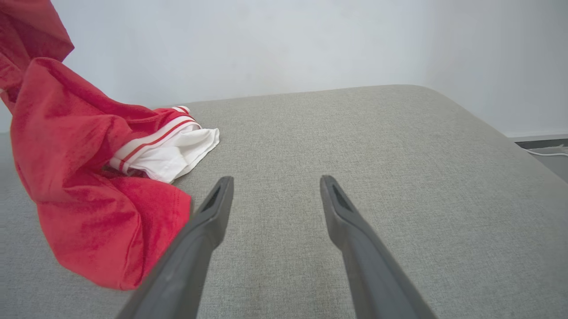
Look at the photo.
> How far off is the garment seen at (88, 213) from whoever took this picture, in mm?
181 millimeters.
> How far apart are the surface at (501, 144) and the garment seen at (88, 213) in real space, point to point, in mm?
493 millimeters.
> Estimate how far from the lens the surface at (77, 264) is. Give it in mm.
172 millimeters.
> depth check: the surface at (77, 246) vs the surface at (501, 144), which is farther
The surface at (501, 144).
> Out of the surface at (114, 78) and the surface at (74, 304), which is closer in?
The surface at (74, 304).
